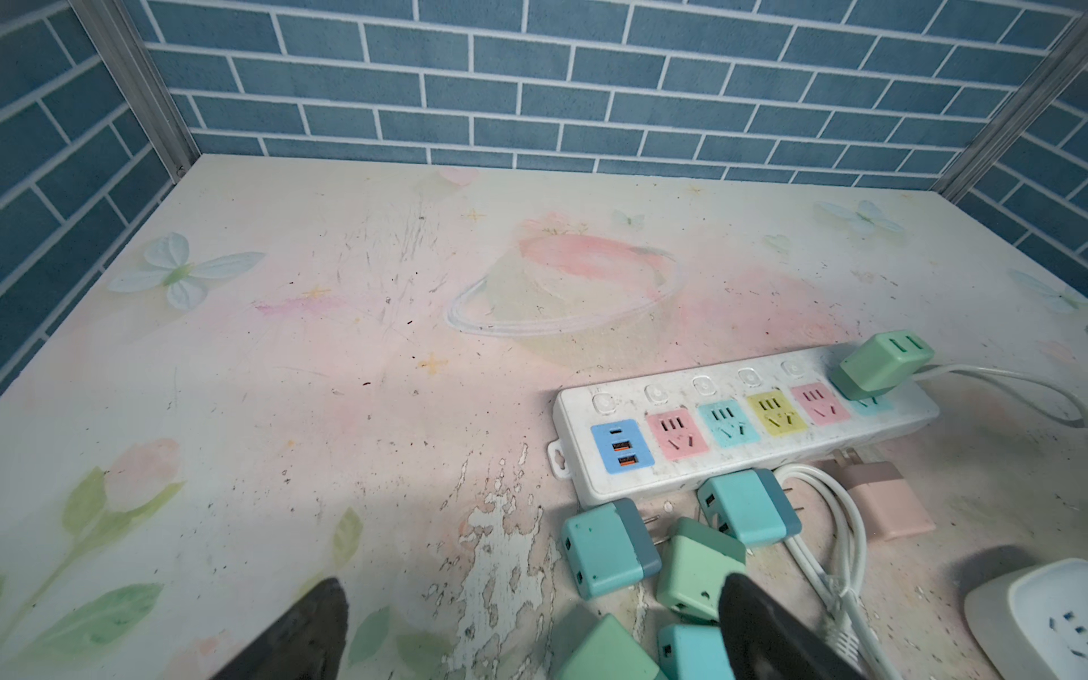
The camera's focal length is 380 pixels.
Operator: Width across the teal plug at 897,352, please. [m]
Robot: 0.041 meters or so.
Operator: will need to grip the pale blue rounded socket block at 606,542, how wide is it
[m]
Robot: 0.050 meters wide.
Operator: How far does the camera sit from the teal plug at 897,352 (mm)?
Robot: I'd estimate 271 millimeters.
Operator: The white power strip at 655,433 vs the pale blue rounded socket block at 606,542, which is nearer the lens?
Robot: Looks like the pale blue rounded socket block.
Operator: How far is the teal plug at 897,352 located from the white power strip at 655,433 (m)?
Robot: Somewhere around 0.182 meters.
